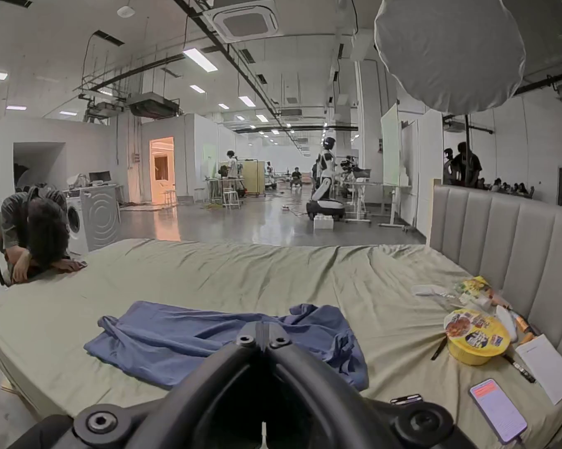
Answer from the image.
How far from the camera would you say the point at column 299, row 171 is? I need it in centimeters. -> The point at column 299, row 171 has a depth from the camera of 716.4 centimeters.
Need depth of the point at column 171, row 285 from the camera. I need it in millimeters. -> The range from the camera to the point at column 171, row 285 is 780 millimeters.
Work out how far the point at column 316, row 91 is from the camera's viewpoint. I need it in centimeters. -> From where the picture was taken, the point at column 316, row 91 is about 717.2 centimeters away.
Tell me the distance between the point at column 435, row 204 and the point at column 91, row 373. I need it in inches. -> The straight-line distance between the point at column 435, row 204 and the point at column 91, row 373 is 60.0 inches.
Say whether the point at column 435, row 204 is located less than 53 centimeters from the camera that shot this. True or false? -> False
